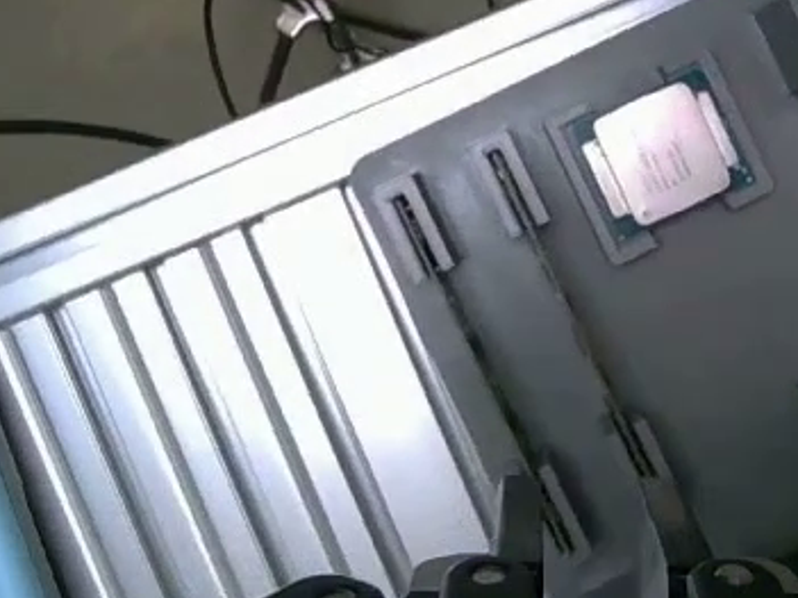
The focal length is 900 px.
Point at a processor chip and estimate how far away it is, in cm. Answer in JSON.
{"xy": [662, 151], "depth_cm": 31.6}
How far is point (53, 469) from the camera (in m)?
0.327
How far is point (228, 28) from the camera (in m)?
1.175
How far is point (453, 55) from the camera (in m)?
0.337
